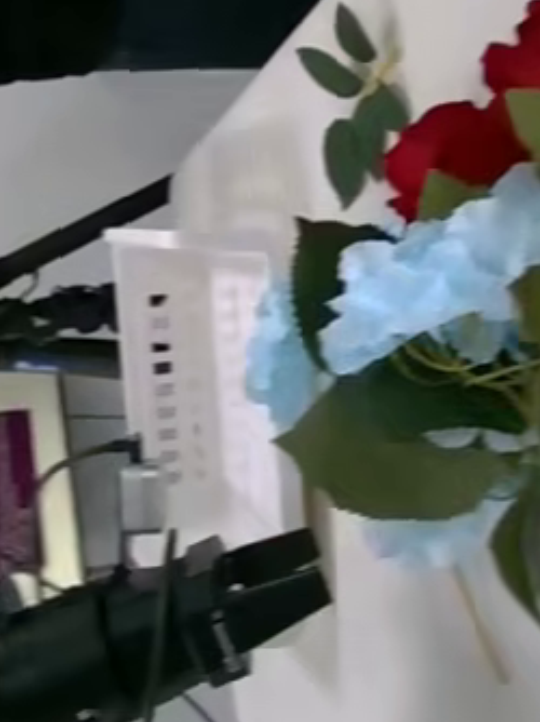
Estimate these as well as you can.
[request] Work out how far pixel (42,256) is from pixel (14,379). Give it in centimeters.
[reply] 107.1
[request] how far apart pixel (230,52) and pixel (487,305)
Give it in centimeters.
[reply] 81.5
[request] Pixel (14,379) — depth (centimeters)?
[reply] 218.7
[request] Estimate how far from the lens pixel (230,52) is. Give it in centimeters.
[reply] 104.2
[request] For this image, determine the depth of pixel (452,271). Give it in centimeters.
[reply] 31.8
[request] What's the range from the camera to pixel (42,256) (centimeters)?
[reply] 118.6
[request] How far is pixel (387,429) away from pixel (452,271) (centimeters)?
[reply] 11.5
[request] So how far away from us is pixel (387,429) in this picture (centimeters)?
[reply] 41.2
